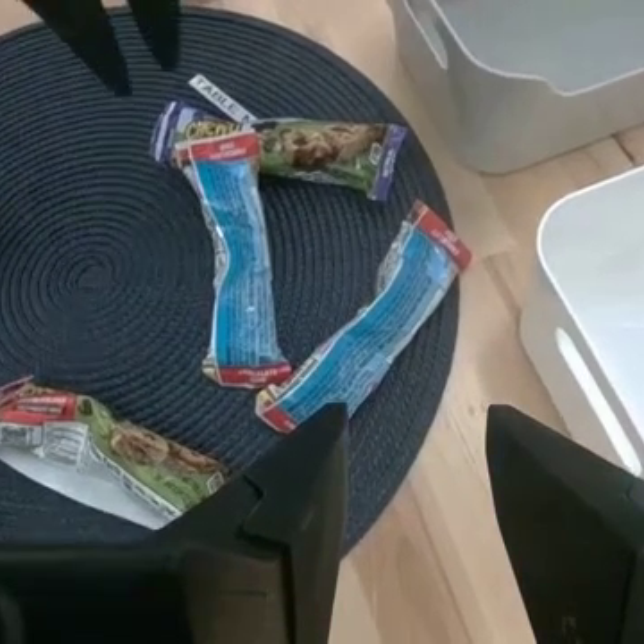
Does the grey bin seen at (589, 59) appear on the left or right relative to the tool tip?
right
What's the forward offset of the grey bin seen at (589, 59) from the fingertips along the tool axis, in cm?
27.0 centimetres
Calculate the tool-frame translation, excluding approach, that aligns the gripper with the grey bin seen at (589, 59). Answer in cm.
right 11.9 centimetres, up 8.3 centimetres
